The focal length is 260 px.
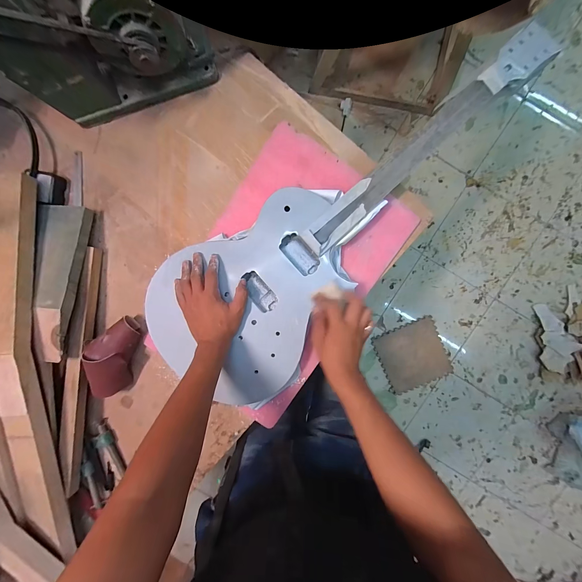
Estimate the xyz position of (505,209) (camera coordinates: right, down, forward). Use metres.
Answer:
(0.970, -0.367, 1.175)

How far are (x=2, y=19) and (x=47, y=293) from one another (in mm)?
392

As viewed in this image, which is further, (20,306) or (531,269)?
(531,269)

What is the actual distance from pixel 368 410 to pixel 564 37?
1.775 m

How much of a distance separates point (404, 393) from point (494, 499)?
0.672m

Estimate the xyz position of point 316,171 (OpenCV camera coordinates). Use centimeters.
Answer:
(5.0, -23.6, 51.1)

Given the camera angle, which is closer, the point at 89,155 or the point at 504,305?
the point at 89,155

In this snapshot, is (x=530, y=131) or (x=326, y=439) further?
(x=530, y=131)

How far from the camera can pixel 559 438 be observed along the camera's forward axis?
3.873 feet

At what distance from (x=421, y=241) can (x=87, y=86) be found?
1.229m

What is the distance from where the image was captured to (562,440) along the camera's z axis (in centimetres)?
117.4

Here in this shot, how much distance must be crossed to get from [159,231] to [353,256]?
1.330 ft

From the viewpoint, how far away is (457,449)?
1.245 m

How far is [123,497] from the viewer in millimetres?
253

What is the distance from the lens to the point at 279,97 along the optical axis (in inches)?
20.01

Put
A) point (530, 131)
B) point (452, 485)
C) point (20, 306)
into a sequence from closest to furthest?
point (20, 306)
point (530, 131)
point (452, 485)

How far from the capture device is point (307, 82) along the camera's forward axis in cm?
116.6

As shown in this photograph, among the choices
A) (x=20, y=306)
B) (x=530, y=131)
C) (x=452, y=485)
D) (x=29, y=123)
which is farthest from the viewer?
(x=452, y=485)

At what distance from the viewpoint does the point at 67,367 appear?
52.0cm

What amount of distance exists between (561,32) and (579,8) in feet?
0.342

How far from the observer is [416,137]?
1.523ft

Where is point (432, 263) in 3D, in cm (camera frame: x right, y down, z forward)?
(65.5, -12.9, 120.1)

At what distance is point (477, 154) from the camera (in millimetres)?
1152
